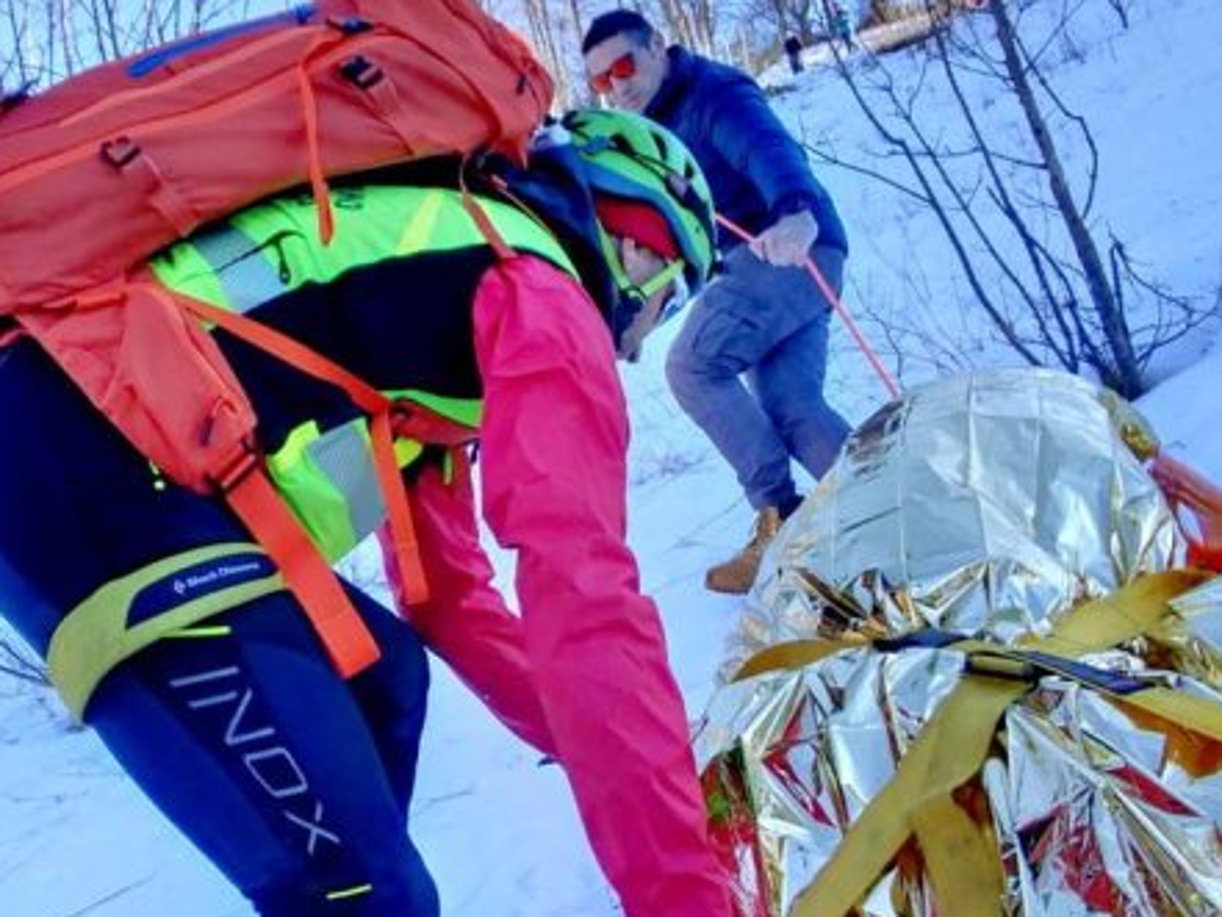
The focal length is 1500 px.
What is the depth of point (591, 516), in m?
1.256
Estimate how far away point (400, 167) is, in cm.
141.7
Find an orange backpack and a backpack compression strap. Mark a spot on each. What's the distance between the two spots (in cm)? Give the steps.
Orange backpack: pixel (195, 167), depth: about 130.3 cm
Backpack compression strap: pixel (375, 433), depth: about 137.3 cm
Gap in the image plane: about 27.6 cm
Depth gap = 137.3 - 130.3 = 7.0 cm
Total distance = sqrt(gap in the image plane^2 + depth gap^2) = sqrt(27.6^2 + 7.0^2) = 28.5 cm
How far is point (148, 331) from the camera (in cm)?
126.6
